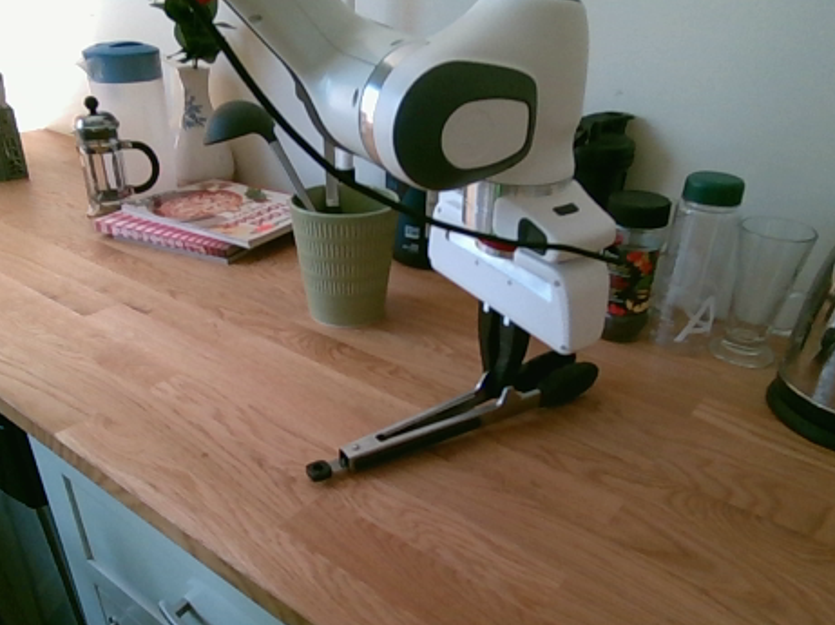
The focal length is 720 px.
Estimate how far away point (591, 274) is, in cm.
54.2
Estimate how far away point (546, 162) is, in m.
0.535
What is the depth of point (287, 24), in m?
0.500
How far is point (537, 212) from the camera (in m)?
0.538
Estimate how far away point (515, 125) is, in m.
0.484
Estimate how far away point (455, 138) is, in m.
0.470
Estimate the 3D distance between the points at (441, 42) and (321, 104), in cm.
11.1
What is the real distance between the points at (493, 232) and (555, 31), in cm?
14.7
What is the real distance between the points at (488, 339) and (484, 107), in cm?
24.6
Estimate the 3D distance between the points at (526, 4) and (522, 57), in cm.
3.2
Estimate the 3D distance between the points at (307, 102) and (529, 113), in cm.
17.9
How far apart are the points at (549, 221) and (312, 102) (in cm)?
20.3
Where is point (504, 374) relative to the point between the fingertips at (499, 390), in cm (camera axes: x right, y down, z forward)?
0.0, -1.6, -3.0
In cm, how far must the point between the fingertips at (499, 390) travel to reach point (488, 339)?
5.9
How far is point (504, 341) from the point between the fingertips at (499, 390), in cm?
6.9
